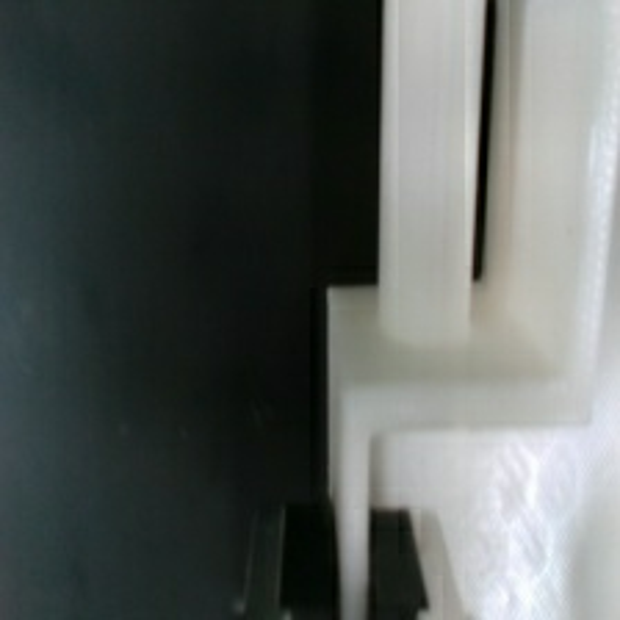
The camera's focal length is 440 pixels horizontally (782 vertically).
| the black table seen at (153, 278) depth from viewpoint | 4 inches |
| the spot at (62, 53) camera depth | 4 inches |
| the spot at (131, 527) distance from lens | 4 inches |
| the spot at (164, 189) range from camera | 4 inches |
